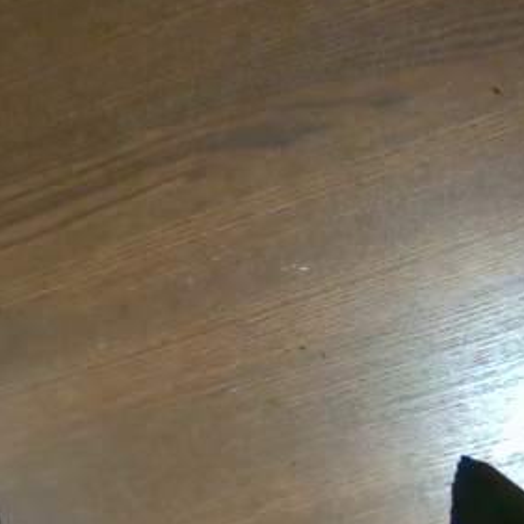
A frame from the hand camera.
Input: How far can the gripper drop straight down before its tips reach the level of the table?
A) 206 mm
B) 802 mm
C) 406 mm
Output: A)
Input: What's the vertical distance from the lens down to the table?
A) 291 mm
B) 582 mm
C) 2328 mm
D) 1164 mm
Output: A)
